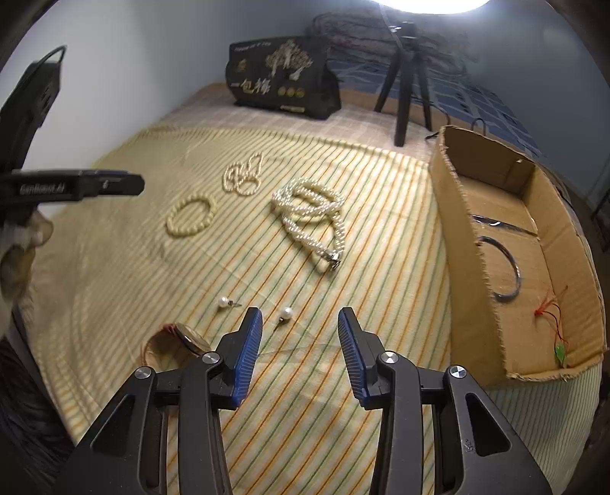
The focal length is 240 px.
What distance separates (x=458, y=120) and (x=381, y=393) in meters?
0.540

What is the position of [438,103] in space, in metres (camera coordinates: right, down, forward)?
(0.375, -0.407, 0.459)

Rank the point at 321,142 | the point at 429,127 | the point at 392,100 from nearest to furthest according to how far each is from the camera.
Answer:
the point at 321,142 → the point at 429,127 → the point at 392,100

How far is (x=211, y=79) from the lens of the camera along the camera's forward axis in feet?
1.687

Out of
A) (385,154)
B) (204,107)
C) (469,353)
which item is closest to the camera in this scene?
(469,353)

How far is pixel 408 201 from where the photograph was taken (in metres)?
0.215

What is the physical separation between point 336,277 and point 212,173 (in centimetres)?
20.6

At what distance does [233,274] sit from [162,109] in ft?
1.770

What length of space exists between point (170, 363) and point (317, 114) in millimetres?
386

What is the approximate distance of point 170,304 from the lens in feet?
0.566

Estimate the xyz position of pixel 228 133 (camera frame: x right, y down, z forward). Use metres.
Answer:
(-0.114, -0.192, 0.328)

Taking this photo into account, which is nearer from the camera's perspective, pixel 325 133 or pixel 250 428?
pixel 250 428

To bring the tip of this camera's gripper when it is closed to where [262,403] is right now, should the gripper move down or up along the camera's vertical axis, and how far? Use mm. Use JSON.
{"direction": "down", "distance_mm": 61}

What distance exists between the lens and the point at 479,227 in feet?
0.609

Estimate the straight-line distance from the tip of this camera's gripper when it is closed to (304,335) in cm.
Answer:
3.1

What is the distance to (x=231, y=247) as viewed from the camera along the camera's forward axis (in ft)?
0.654

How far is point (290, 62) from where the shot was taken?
0.949 feet

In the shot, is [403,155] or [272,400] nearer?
[272,400]

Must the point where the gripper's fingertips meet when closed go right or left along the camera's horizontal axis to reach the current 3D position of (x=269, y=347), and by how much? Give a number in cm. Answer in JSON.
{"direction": "left", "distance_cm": 2.2}

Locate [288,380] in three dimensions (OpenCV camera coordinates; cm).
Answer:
(-0.8, 8.3, 13.7)

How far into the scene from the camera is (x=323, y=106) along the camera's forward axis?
12.79 inches

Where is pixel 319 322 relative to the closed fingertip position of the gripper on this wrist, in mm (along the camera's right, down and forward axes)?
(12, 12, 29)

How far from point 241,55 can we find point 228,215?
0.364m

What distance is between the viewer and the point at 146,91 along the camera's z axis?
366mm

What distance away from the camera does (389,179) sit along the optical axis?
23.6 cm

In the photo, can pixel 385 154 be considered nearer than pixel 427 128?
Yes

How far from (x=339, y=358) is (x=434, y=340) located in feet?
0.233
